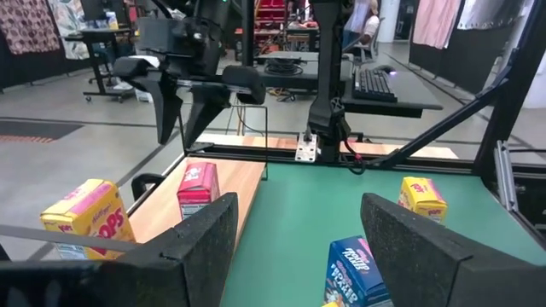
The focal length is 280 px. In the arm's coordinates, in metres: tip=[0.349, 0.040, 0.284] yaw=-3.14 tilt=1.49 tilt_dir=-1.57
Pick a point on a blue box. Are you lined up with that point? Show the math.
Blue box: pixel (355, 286)
Spot straight below the gripper: below the image
Gap right in the image: about 0.070 m
Gap up in the image: about 0.107 m
Image right, in the arm's axes = (cos(yaw), sin(yaw)) = (cos(-3.14), sin(-3.14)) = (-1.000, -0.002)
Image up, in the arm's axes = (-sin(yaw), cos(yaw)) = (0.002, -1.000)
Move = gap right * image right + gap up * image up = 0.070 * (-1.000, -0.002) + 0.107 * (0.002, -1.000) = (-0.070, -0.107) m
Target = tip + move = (0.349, 0.040) + (-0.070, -0.107) = (0.279, -0.067) m
Length of the move = sqrt((-0.070)^2 + (-0.107)^2) = 0.128 m
Lined up (within 0.02 m)? 0.128 >= 0.02, so no
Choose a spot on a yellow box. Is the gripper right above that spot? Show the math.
Yellow box: pixel (88, 214)
Spot straight below the gripper: below the image
Gap right in the image: about -0.217 m
Gap up in the image: about 0.155 m
Image right, in the arm's axes = (cos(yaw), sin(yaw)) = (cos(-3.14), sin(-3.14)) = (-1.000, -0.002)
Image up, in the arm's axes = (-sin(yaw), cos(yaw)) = (0.002, -1.000)
Move = gap right * image right + gap up * image up = -0.217 * (-1.000, -0.002) + 0.155 * (0.002, -1.000) = (0.217, -0.155) m
Target = tip + move = (0.349, 0.040) + (0.217, -0.155) = (0.566, -0.115) m
Length of the move = sqrt(0.217^2 + (-0.155)^2) = 0.267 m
Lined up (within 0.02 m)? 0.267 >= 0.02, so no
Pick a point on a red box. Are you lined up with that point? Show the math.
Red box: pixel (198, 193)
Spot straight below the gripper: below the image
Gap right in the image: about -0.103 m
Gap up in the image: about 0.190 m
Image right, in the arm's axes = (cos(yaw), sin(yaw)) = (cos(-3.14), sin(-3.14)) = (-1.000, -0.002)
Image up, in the arm's axes = (-sin(yaw), cos(yaw)) = (0.002, -1.000)
Move = gap right * image right + gap up * image up = -0.103 * (-1.000, -0.002) + 0.190 * (0.002, -1.000) = (0.103, -0.190) m
Target = tip + move = (0.349, 0.040) + (0.103, -0.190) = (0.452, -0.150) m
Length of the move = sqrt(0.103^2 + (-0.190)^2) = 0.216 m
Lined up (within 0.02 m)? 0.216 >= 0.02, so no
